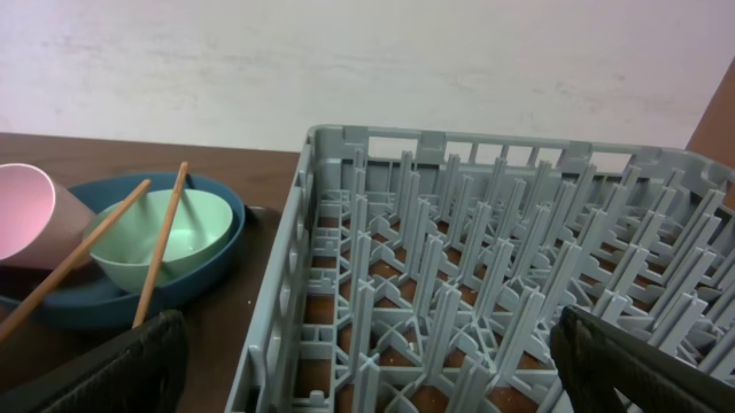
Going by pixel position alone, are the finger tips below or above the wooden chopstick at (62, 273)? below
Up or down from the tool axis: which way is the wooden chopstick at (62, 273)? down
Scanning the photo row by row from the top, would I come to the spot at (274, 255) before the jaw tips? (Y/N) Y
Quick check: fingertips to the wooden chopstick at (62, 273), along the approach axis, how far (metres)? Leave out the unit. 0.141
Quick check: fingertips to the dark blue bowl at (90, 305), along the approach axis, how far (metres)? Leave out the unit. 0.125
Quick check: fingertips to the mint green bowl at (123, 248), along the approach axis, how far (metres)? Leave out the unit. 0.223
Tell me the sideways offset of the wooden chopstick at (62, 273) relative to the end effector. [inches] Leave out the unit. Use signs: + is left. 8.3
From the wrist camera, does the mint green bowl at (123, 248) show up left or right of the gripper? left
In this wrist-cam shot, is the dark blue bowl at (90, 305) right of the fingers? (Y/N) N
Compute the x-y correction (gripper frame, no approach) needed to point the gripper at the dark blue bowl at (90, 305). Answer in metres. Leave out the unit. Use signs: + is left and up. [0.185, -0.094]
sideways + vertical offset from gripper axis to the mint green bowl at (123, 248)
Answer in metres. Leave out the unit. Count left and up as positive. [0.225, -0.109]
